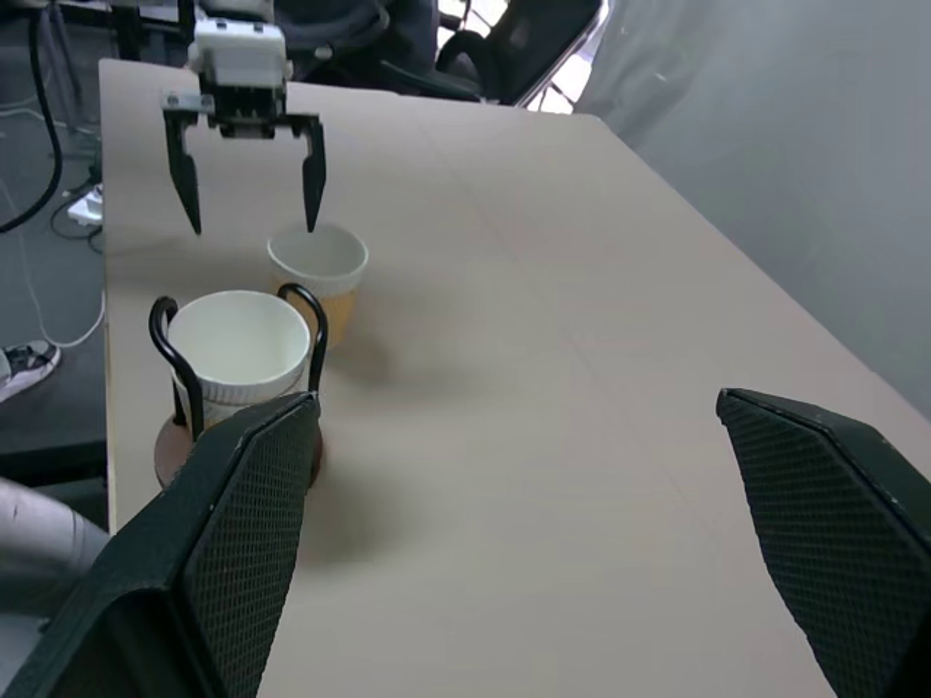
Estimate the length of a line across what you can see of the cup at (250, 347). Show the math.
Actual size ≈ 8.2 cm
Opposite edges: (173, 370), (327, 326)
Apparent size = √((327 - 173)² + (370 - 326)²) = 160 px
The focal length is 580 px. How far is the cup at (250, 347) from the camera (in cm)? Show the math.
Distance = focal length × actual size / apparent size = 580 × 8.2 / 160 = 29.7 cm
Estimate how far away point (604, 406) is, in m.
0.508
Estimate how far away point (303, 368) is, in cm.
32.1
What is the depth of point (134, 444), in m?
0.363
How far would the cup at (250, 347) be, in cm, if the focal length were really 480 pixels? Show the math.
Distance = focal length × actual size / apparent size = 480 × 8.2 / 160 = 24.6 cm
